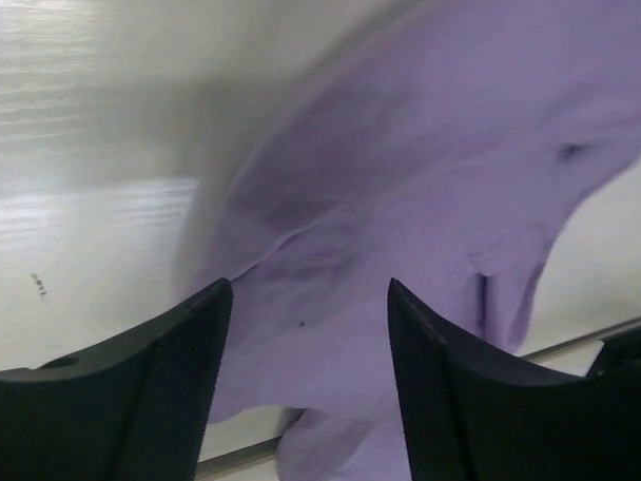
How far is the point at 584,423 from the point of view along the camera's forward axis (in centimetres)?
4.1

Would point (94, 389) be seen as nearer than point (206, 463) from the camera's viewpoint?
Yes

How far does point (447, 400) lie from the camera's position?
75 millimetres

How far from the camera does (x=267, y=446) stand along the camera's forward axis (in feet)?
0.987

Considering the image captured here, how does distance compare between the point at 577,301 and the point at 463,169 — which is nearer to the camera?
the point at 463,169

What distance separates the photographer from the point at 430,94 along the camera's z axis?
20.0 cm

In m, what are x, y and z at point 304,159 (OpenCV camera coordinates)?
(-0.008, -0.038, 0.197)

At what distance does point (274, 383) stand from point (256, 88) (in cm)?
18.5

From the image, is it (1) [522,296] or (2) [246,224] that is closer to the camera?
(2) [246,224]

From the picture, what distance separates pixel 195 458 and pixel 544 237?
0.274 meters

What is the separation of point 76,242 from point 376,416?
0.253 meters

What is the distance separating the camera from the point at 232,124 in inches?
6.90

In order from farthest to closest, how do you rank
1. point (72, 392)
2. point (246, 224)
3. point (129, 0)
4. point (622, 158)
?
point (622, 158) > point (246, 224) > point (129, 0) > point (72, 392)

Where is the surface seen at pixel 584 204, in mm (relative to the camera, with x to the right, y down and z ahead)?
(189, -26, 293)

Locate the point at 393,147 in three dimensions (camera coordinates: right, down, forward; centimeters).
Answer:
(3.7, -4.7, 21.0)

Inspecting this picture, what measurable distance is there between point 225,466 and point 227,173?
8.60 inches

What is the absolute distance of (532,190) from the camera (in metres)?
0.265

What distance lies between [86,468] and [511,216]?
0.268 metres

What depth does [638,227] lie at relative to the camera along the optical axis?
335 millimetres

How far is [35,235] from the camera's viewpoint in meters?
0.169

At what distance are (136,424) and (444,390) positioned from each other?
0.057m

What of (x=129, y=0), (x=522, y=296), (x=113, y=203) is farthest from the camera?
(x=522, y=296)

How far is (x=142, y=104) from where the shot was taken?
159 millimetres
